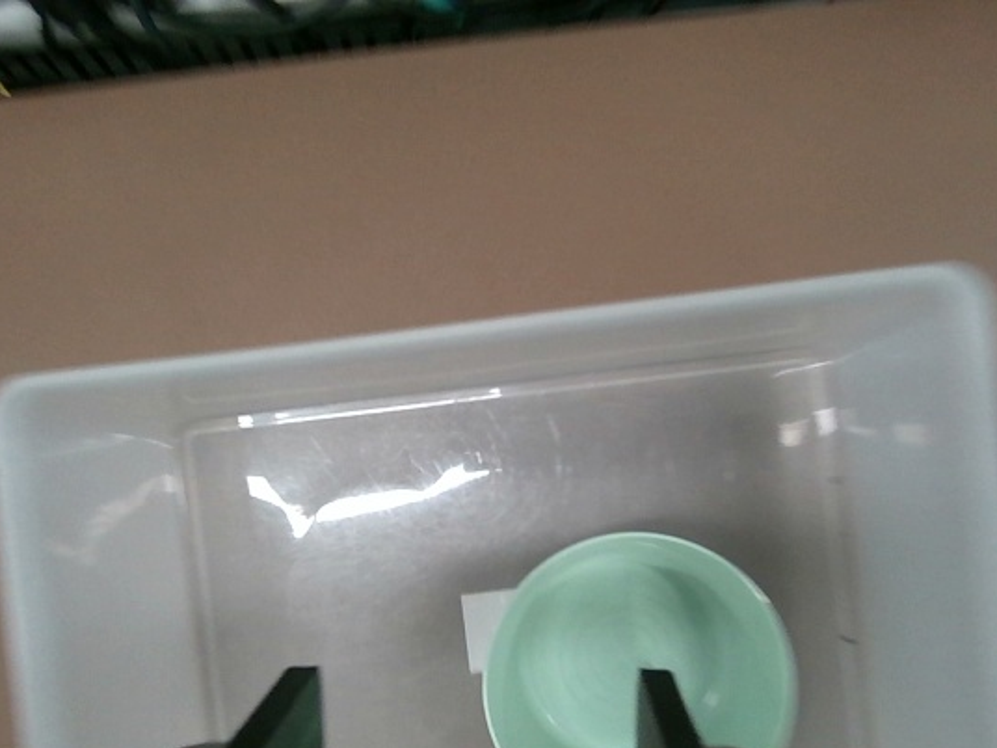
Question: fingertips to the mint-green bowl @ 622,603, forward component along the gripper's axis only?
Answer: about 16 centimetres

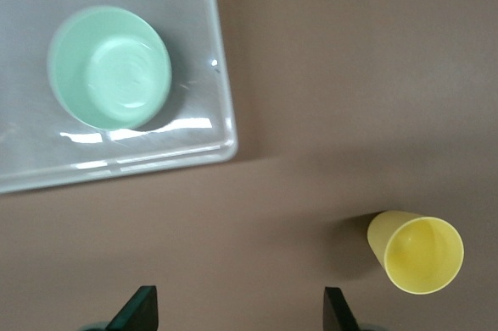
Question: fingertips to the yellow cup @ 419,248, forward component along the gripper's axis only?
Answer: about 20 centimetres

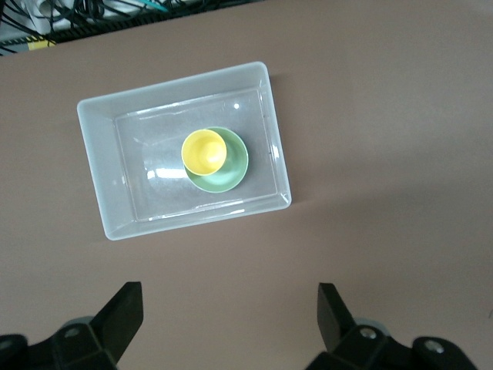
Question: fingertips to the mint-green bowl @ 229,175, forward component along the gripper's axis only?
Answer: about 39 centimetres

